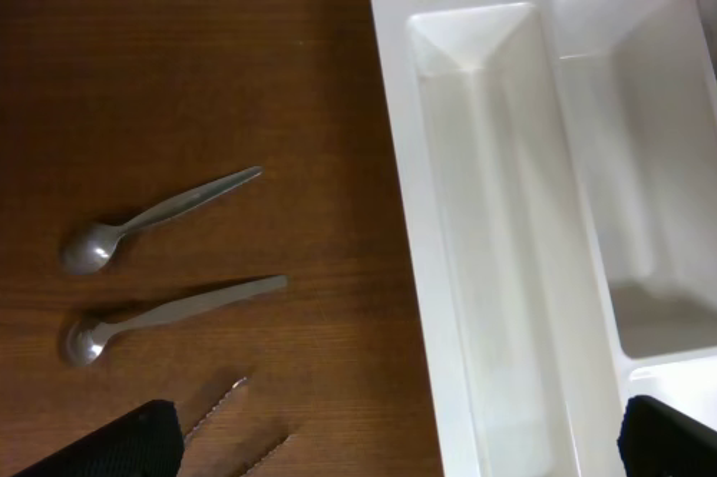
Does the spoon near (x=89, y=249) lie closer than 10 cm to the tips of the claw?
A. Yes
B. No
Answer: B. No
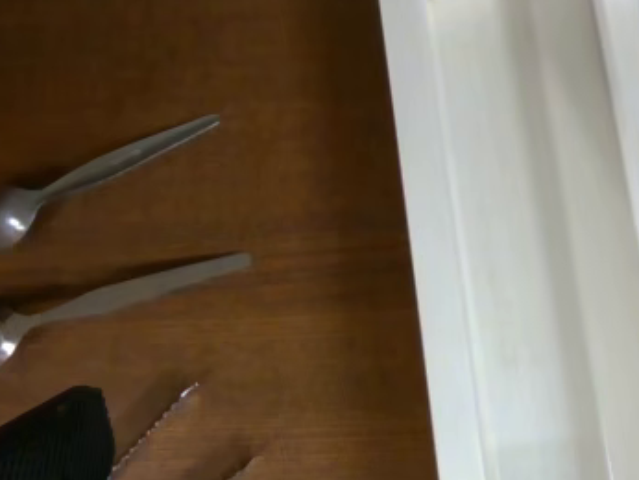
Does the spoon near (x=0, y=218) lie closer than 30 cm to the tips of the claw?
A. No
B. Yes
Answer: B. Yes
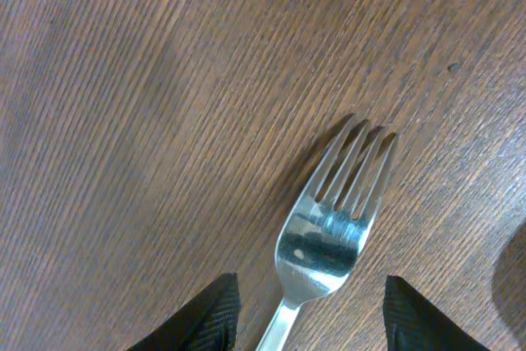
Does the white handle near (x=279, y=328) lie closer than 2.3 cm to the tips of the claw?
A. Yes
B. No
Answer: B. No
